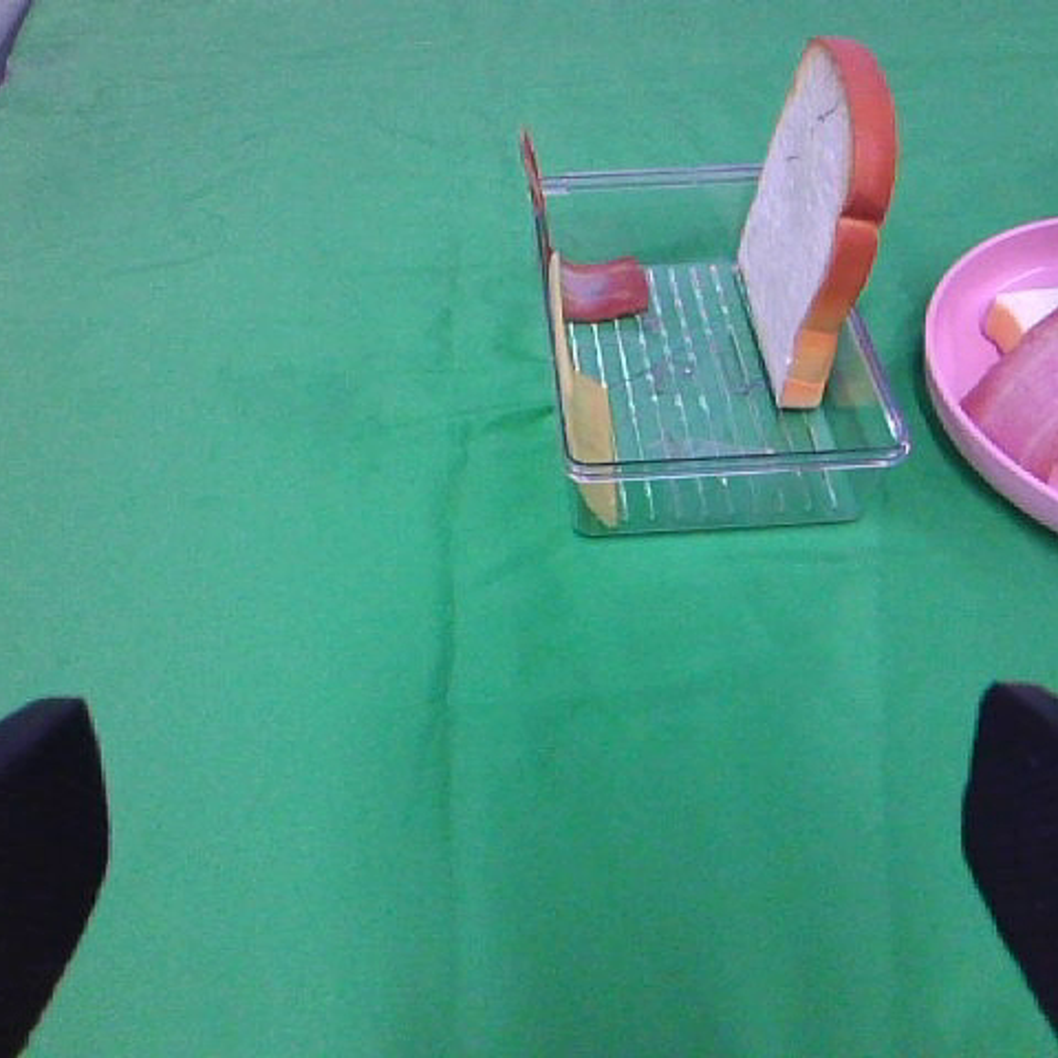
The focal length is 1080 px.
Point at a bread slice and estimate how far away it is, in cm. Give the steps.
Location: (810, 243)
Endpoints: (768, 371), (869, 52)
Size in pixels = sqrt((869 - 768)^2 + (371 - 52)^2) = 335 px
Real size: about 13.9 cm
Depth = focal length * real size / size in pixels = 1080 * 13.9 / 335 = 44.8 cm
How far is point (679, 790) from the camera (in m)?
0.38
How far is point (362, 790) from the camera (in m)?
0.38
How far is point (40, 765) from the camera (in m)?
0.10
